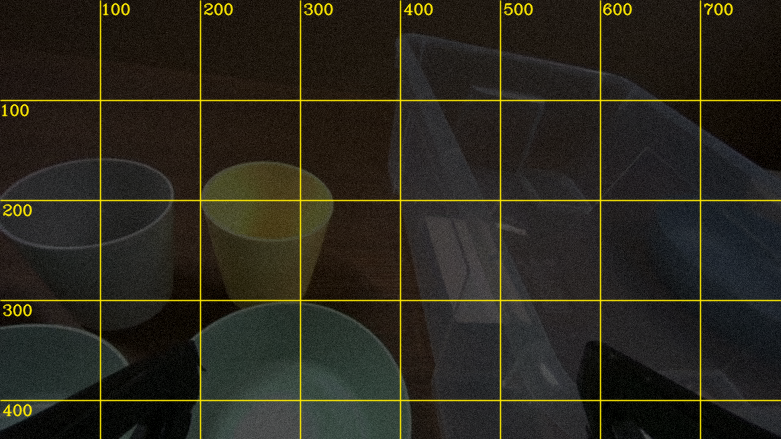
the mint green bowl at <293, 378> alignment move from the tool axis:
6 cm to the left and 12 cm down
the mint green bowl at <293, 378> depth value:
24 cm
